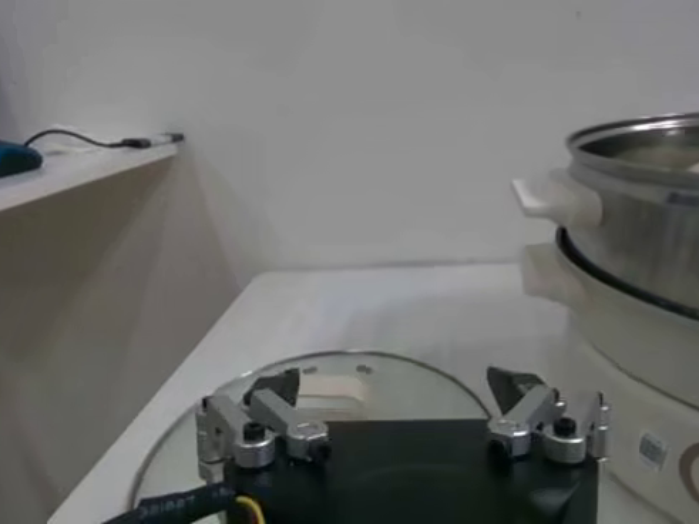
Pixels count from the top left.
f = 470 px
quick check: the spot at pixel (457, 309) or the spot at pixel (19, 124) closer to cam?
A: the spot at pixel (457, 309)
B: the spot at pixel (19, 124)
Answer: A
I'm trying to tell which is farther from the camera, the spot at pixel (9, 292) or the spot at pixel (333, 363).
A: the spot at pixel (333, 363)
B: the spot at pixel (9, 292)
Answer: B
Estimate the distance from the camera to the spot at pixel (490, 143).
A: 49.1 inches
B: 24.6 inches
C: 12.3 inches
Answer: B
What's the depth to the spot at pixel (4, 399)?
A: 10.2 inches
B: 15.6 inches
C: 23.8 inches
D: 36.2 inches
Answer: D
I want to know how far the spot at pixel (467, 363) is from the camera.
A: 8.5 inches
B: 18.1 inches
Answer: B
